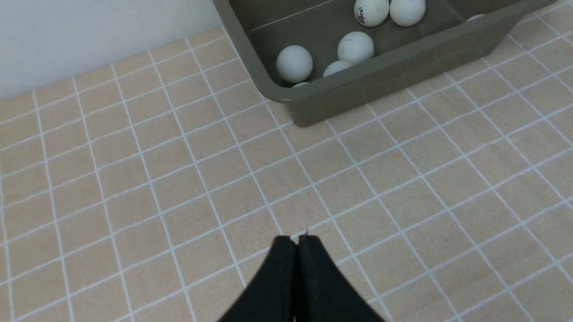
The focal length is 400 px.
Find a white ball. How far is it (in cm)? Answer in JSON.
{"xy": [295, 58], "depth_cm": 42.6}
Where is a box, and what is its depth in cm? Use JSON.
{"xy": [422, 49], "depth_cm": 34.5}
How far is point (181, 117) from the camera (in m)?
0.445
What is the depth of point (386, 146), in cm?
40.4
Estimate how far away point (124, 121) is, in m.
0.449
